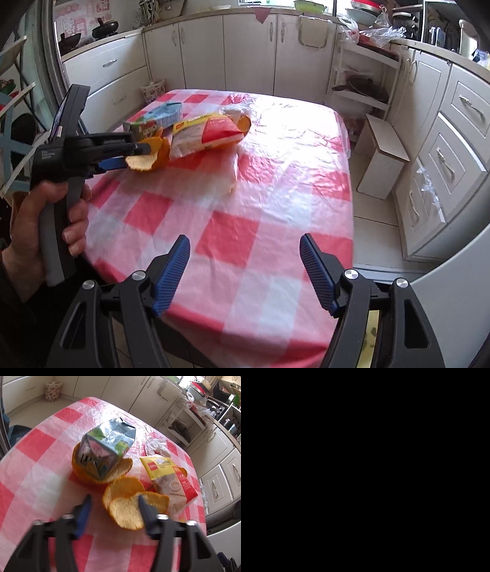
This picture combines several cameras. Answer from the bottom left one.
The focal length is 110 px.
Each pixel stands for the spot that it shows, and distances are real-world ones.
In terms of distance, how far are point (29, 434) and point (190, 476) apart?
0.45 meters

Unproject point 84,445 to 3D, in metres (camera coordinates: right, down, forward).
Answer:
(-0.039, -0.031, 0.107)

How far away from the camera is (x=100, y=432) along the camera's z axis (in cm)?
13.9

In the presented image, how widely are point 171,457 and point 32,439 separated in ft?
1.14

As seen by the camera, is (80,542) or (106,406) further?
(106,406)

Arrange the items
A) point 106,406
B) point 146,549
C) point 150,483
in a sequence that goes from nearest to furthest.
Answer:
point 146,549 < point 150,483 < point 106,406

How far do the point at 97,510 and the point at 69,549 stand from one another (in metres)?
0.08

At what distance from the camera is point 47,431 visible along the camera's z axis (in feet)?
0.46

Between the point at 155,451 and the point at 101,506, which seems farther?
the point at 155,451

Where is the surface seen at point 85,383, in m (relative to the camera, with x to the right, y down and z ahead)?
(-0.375, -1.021, 0.812)

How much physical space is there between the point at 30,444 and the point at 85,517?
0.14m

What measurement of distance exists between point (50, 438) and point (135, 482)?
0.495ft

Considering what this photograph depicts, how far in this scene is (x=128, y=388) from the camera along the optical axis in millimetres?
833

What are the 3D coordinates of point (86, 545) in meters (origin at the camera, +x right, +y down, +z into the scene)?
(-0.036, 0.081, 0.093)

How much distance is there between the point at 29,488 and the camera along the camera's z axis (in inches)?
3.53

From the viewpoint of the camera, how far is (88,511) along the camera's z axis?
0.10 metres

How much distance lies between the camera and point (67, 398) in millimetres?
971

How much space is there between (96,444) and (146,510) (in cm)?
8.1

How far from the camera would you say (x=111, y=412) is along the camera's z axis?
280mm

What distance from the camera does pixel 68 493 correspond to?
0.379ft

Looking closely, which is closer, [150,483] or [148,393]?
[150,483]

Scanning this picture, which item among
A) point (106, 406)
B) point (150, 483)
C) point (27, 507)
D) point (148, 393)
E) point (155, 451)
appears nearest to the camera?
point (27, 507)

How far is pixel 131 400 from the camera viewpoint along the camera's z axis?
3.060ft
